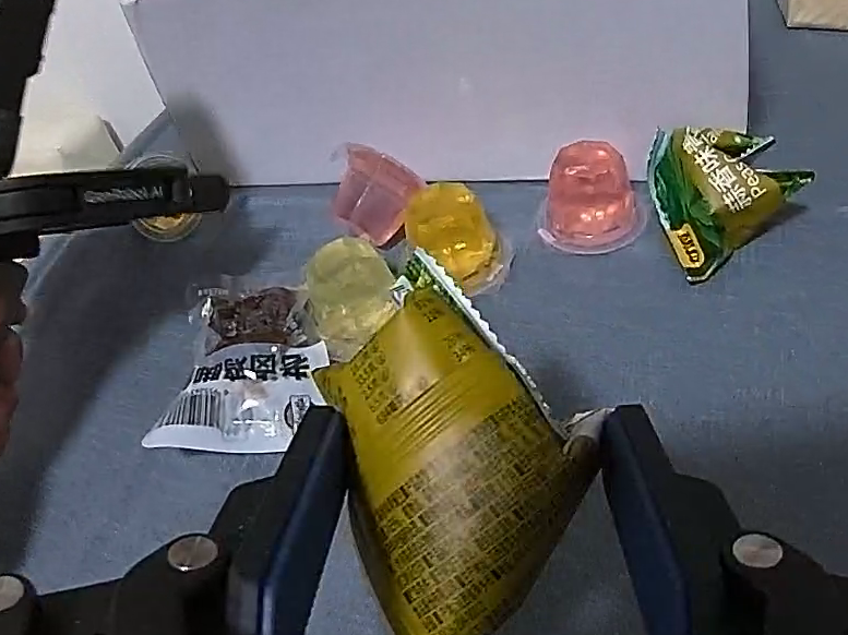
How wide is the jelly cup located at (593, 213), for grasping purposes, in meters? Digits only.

0.04

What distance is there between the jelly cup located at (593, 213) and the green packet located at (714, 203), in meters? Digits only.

0.05

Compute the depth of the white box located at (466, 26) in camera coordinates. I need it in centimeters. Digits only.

26

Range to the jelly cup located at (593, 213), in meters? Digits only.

0.26

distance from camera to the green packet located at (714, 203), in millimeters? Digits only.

235

